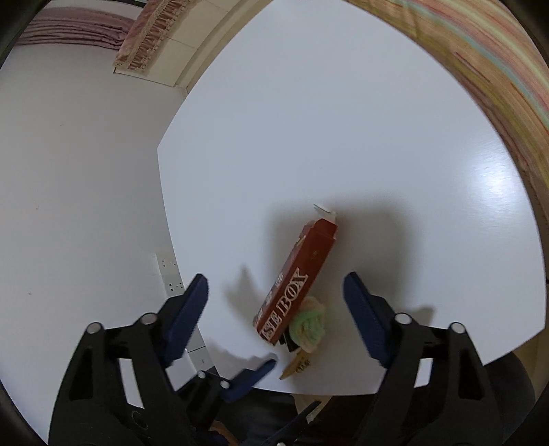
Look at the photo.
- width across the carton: 1.9 cm
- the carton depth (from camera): 11.0 cm
